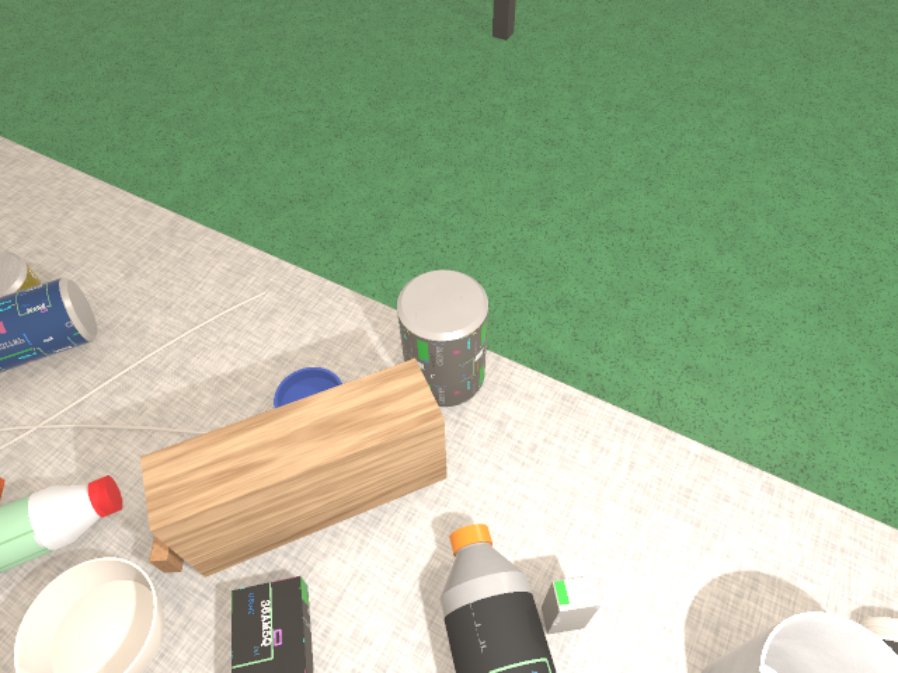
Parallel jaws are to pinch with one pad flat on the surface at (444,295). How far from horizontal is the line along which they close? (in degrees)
roughly 90°
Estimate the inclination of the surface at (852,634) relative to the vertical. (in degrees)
roughly 1°
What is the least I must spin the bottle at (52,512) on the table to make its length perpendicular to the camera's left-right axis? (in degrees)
roughly 65°
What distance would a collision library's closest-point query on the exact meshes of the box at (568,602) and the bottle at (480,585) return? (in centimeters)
roughly 0.7 centimeters
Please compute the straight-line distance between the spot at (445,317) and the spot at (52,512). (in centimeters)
roughly 33.0 centimeters
